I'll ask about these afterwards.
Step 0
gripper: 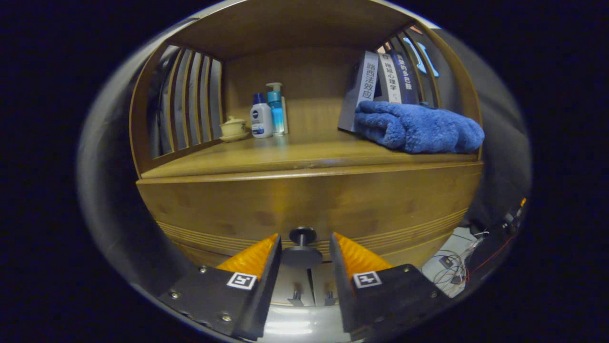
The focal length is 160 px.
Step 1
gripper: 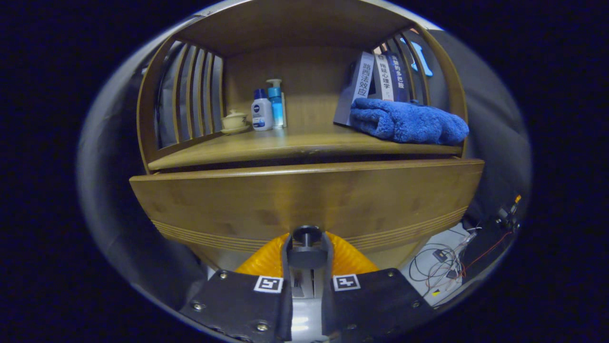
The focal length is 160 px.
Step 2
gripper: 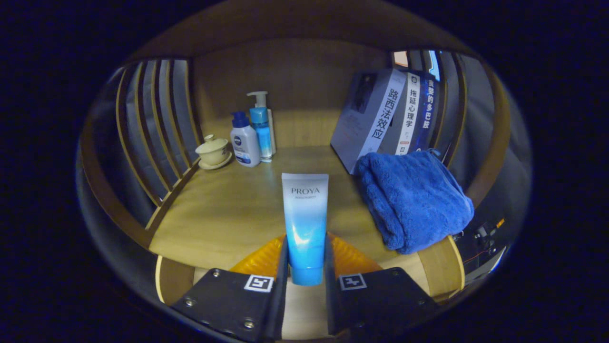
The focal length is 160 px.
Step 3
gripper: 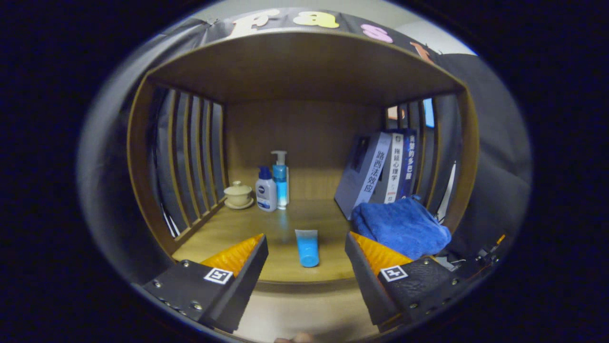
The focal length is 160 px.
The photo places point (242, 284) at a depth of 6.5 centimeters.
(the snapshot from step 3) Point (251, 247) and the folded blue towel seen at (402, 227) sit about 25.4 centimeters from each other.
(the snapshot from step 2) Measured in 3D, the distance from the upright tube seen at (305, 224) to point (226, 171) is 28.5 centimeters.
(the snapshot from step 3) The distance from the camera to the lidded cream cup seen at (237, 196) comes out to 40.2 centimeters.
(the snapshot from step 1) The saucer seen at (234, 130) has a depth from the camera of 38.8 centimeters.
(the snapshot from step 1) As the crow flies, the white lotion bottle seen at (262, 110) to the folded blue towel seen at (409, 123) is 35.6 centimeters.
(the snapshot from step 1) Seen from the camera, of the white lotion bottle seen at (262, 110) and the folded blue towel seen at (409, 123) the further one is the white lotion bottle.
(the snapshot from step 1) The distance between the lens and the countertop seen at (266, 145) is 17.5 centimeters.
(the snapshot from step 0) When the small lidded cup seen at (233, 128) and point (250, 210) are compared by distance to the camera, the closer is point (250, 210).
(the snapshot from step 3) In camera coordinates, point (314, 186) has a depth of 52.0 centimeters.
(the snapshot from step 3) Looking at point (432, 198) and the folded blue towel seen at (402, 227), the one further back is point (432, 198).
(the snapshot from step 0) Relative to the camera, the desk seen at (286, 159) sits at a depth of 14.0 centimeters.
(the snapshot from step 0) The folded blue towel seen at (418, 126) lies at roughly 11.3 centimeters from the camera.
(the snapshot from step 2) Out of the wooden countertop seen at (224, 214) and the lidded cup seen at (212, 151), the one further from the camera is the lidded cup.
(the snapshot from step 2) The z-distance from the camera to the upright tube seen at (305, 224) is 12.1 centimeters.
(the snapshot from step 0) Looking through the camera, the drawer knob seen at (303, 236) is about 13.8 centimeters away.
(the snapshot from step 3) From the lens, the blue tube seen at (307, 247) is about 23.6 centimeters away.
